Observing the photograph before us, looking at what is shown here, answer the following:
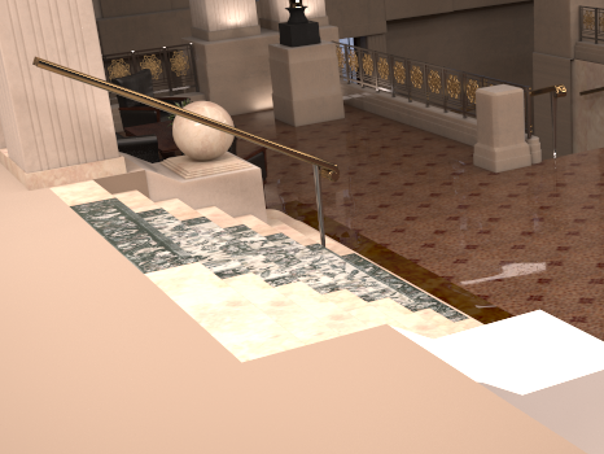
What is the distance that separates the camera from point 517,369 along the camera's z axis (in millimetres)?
5307

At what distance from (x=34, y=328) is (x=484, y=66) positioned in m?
21.0

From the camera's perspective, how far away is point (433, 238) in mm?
10003

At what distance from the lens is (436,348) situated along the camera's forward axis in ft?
17.9

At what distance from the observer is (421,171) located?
1221 cm

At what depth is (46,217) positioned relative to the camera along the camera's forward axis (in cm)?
812

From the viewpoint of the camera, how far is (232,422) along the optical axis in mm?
4751

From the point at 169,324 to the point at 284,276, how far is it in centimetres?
147

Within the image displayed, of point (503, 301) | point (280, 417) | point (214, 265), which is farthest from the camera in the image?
point (503, 301)

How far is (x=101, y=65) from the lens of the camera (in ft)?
29.2

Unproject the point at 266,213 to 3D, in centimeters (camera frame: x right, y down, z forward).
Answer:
(-29, -10, 968)

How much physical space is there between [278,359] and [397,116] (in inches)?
382

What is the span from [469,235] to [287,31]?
5.77 m

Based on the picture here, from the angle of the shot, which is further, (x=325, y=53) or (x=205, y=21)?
(x=205, y=21)

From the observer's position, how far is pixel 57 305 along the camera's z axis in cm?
636

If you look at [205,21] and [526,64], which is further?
[526,64]

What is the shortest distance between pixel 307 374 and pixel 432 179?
6.97 meters

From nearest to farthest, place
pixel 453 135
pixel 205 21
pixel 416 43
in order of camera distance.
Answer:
pixel 453 135 < pixel 205 21 < pixel 416 43

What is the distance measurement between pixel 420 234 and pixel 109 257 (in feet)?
12.3

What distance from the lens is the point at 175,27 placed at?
22.3 meters

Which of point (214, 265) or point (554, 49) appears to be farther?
point (554, 49)

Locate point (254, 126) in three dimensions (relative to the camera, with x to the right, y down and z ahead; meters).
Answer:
(-0.59, -1.28, 15.19)

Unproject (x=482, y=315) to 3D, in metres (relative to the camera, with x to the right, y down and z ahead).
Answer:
(1.30, 0.63, 8.15)
